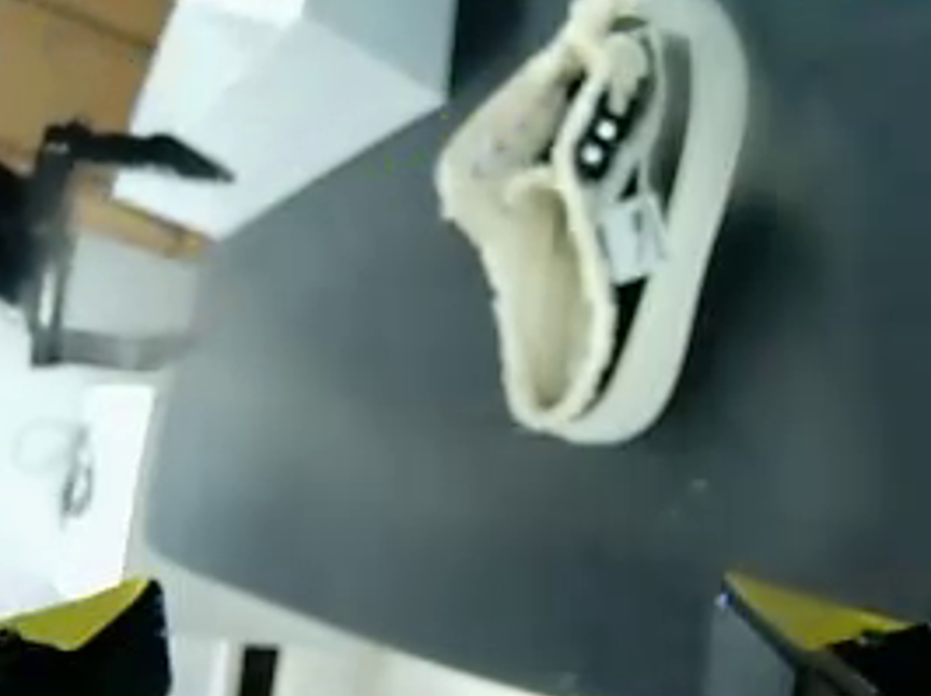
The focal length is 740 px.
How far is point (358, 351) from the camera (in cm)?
55.3
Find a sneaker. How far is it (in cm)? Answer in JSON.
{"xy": [586, 183], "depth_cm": 30.9}
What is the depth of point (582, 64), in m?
0.350
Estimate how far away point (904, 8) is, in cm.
29.4
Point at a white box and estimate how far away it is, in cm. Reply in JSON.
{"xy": [313, 36], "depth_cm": 50.1}
